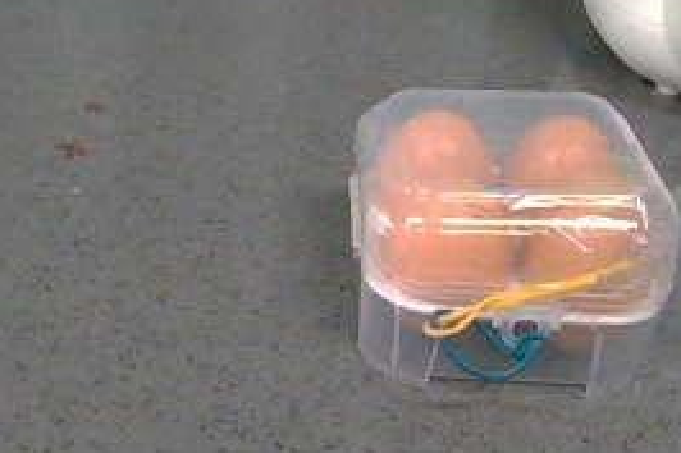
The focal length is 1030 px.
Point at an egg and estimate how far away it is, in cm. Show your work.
Location: (436, 154)
Edge pixels: (382, 149), (487, 149)
Apparent span = 487 − 382 = 105 px
True span ≈ 3.7 cm
Depth = focal length × true span / apparent span = 1030 × 3.7 / 105 = 36.3 cm
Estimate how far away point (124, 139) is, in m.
0.48
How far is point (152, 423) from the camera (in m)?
0.31
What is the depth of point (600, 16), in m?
0.56
